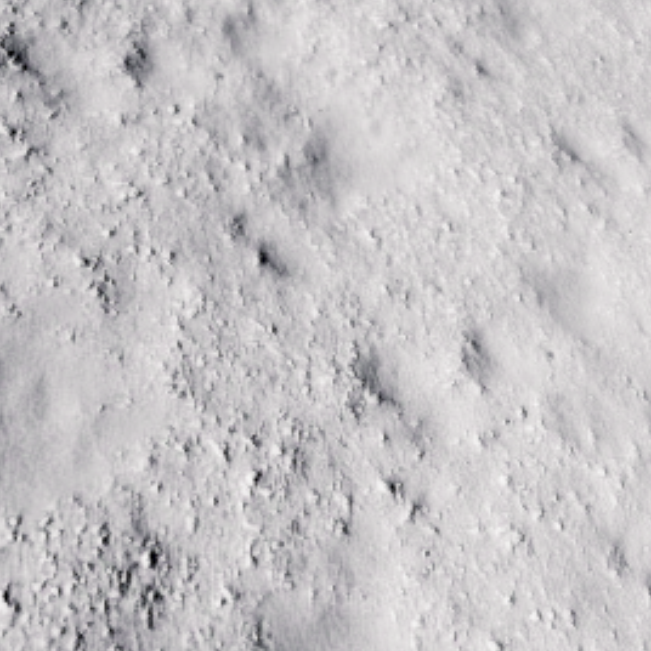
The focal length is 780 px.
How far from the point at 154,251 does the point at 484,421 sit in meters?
3.11

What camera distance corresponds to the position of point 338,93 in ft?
26.3

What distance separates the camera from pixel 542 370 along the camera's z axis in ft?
23.6

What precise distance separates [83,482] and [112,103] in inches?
132

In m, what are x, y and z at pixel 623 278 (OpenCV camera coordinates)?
(3.14, -0.53, 8.11)

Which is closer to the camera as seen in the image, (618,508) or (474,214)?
(618,508)

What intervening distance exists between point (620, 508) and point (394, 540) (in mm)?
2130

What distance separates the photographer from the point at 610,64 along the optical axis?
989cm

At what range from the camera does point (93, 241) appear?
609 cm

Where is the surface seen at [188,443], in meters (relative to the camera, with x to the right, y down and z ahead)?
(-0.97, 0.80, 5.71)

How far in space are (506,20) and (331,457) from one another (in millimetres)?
6533

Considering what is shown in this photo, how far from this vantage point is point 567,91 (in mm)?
9351

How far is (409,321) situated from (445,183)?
1.79 m

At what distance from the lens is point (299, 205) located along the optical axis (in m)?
7.15

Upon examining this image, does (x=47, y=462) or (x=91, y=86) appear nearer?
(x=47, y=462)

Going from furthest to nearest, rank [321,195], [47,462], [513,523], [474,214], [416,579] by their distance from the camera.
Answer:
[474,214], [321,195], [513,523], [416,579], [47,462]

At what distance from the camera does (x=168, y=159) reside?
6756 mm

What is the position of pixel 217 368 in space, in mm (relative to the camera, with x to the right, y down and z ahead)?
(-821, 294, 6062)

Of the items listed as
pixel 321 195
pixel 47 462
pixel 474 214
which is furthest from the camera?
pixel 474 214

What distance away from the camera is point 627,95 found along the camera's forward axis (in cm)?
967

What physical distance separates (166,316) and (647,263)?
527 cm

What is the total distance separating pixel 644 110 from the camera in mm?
9630

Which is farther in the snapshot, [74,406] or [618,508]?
[618,508]
